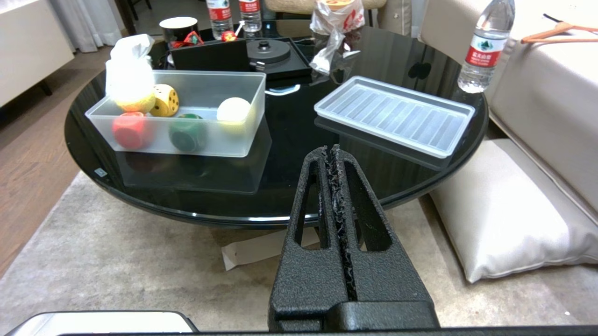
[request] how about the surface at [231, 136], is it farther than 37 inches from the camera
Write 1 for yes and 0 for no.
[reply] 0
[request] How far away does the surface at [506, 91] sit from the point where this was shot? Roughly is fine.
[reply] The surface at [506, 91] appears at a camera distance of 40 inches.
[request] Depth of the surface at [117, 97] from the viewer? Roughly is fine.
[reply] The surface at [117, 97] appears at a camera distance of 20 inches.
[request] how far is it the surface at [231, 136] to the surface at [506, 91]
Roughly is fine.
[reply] The distance of the surface at [231, 136] from the surface at [506, 91] is about 38 inches.
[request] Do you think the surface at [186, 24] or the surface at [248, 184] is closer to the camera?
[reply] Of the surface at [186, 24] and the surface at [248, 184], the camera is closer to the surface at [248, 184].
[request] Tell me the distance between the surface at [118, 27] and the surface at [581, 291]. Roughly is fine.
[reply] From the surface at [118, 27] to the surface at [581, 291] it is 107 inches.
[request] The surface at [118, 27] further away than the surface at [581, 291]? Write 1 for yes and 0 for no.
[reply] 1
